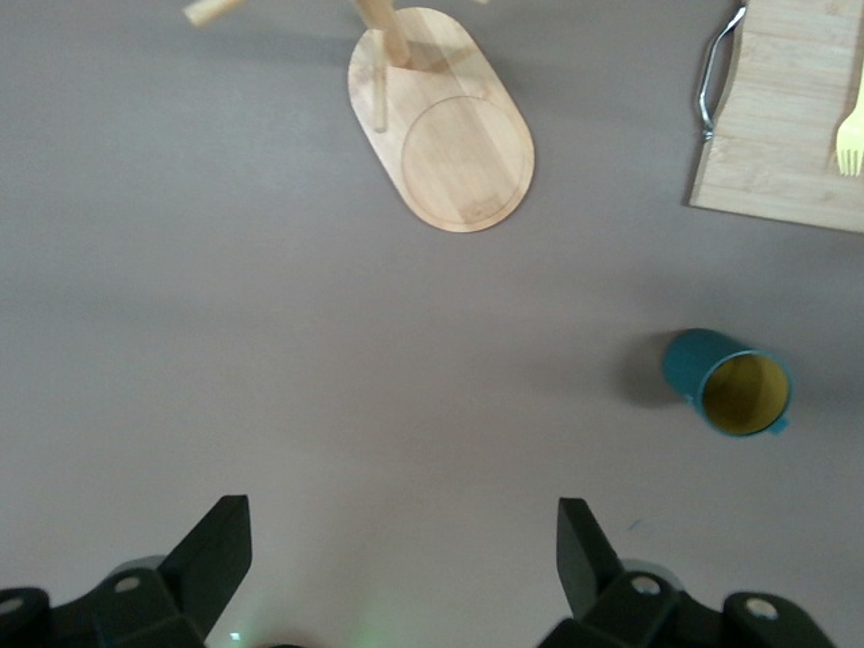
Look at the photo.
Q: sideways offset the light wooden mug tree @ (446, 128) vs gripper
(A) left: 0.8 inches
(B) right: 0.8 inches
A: B
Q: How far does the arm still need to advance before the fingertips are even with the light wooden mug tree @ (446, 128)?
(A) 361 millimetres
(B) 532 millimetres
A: A
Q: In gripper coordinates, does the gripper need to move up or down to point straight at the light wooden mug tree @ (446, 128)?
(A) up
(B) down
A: A
